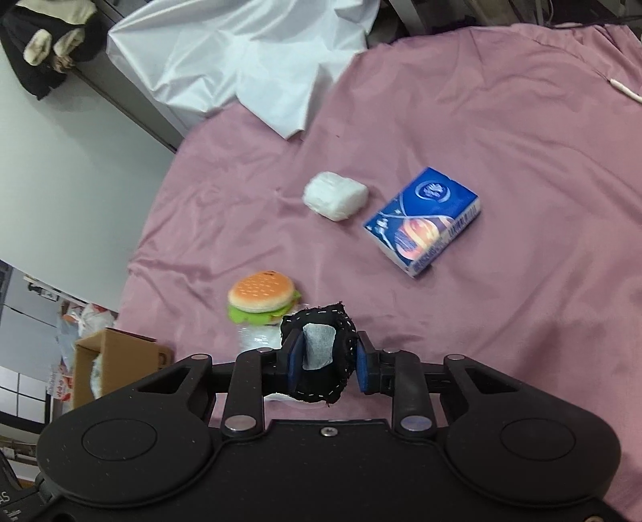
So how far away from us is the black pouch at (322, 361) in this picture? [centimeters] 13.1 cm
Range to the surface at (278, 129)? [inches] 13.9 in
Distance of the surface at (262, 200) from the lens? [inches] 13.1 in
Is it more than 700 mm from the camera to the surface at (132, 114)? Yep
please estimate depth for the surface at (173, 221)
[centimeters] 43.5 cm
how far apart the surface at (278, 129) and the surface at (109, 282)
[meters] 1.306 m
